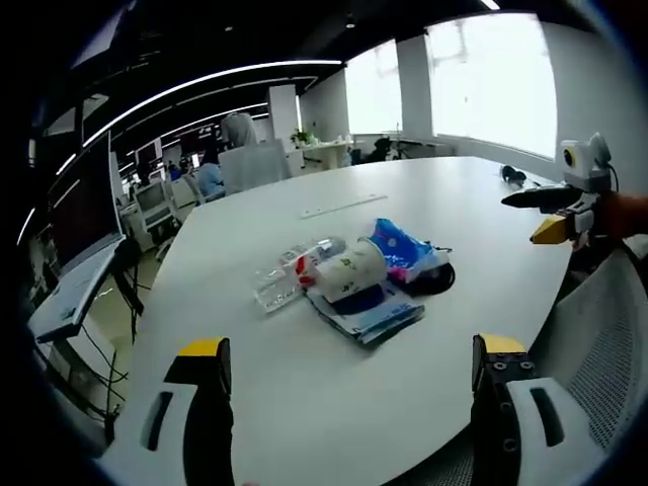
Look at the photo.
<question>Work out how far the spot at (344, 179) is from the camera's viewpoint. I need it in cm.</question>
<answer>93.1</answer>
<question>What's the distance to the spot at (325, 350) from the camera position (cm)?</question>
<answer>23.7</answer>
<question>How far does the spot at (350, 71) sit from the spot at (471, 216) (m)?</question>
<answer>4.720</answer>
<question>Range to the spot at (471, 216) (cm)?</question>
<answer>51.9</answer>
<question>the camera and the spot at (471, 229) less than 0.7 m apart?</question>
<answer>Yes</answer>
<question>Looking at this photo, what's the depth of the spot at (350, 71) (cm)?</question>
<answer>341.9</answer>
